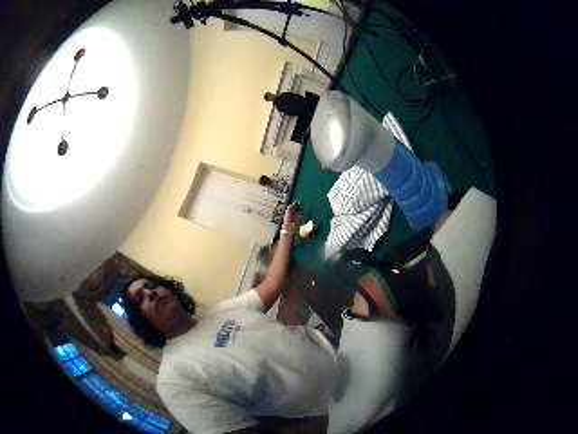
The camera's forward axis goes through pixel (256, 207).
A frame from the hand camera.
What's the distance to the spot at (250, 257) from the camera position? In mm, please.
Maybe 2902 mm.
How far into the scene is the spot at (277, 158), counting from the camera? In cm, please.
It's about 314.8 cm away.
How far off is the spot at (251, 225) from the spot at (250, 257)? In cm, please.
Roughly 76.0 cm.
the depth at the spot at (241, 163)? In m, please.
It's roughly 3.343 m from the lens.
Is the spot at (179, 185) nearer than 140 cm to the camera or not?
no
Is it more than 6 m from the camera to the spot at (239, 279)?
no
